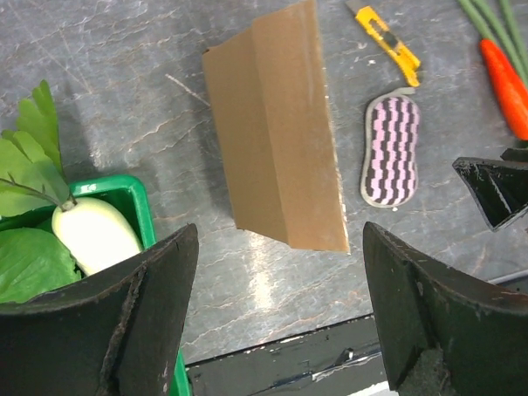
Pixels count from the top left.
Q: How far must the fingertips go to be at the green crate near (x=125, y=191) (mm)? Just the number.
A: 210
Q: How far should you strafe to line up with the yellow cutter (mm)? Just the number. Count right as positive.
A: 121
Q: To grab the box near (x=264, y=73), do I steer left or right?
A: left
